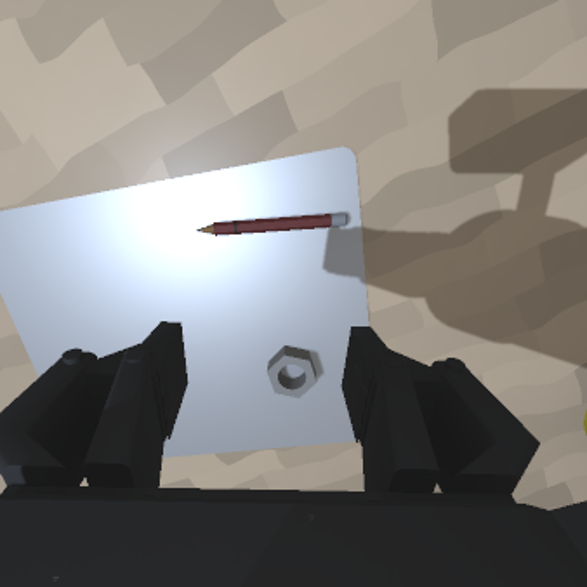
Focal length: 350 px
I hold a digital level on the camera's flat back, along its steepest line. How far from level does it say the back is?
about 17°
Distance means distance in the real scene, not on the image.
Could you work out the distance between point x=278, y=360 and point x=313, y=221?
about 11.7cm
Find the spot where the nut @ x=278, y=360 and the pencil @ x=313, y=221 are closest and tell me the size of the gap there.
about 10.1cm
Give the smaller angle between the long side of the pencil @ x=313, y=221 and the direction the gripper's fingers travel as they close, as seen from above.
about 6°
